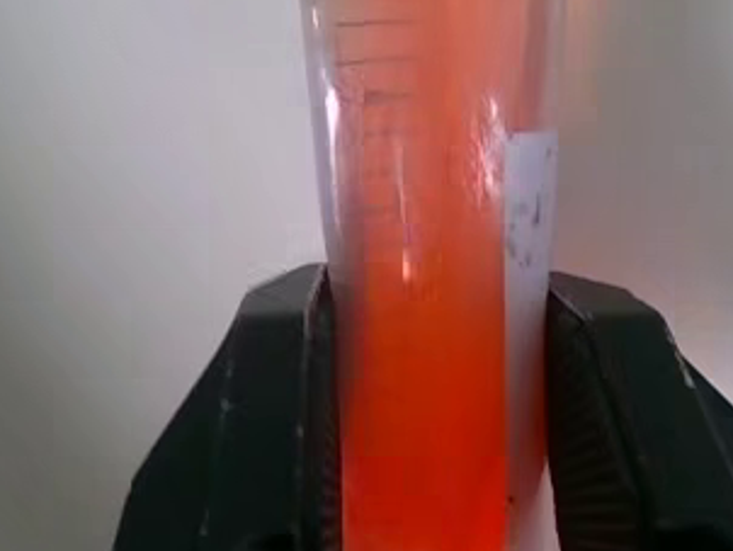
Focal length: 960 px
- Is the separation between the spot at (185, 544) and the camera under 3 centimetres? Write 1 for yes and 0 for no.
- 0
- Determine whether the spot at (476, 481) is positioned at a distance of less than 4 centimetres from the camera. Write 1 for yes and 0 for no.
- 0
- Distance of the spot at (336, 445) from the lens in centimeters? A rough figure will do.
- Close to 9 centimetres.
- How far back from the spot at (450, 311) is the spot at (108, 209) along the optical axis in centimeters? A rough figure will do.
- 7 centimetres, approximately.
- Based on this photo, what's the distance between the spot at (336, 445) and the spot at (108, 209) in centimeters? A rough figure will do.
- Roughly 8 centimetres.
- 4 centimetres: is the spot at (450, 326) farther than that from the camera? Write 1 for yes and 0 for no.
- 1
